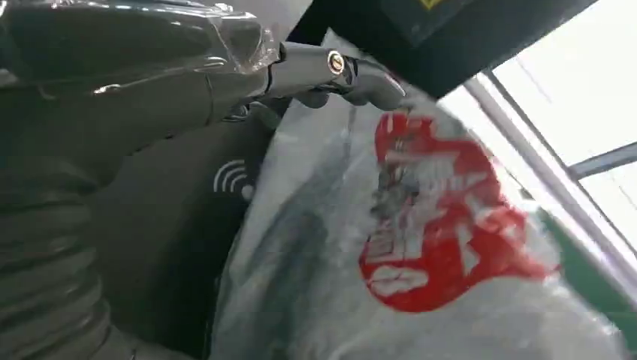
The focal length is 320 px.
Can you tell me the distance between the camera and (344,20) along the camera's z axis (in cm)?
30.7

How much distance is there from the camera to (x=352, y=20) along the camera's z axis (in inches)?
11.95

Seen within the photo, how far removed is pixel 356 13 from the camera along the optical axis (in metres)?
0.30

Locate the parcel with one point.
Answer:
(421,247)

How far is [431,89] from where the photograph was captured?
0.30 meters

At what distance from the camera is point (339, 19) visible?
308mm

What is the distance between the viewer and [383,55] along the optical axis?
307 millimetres
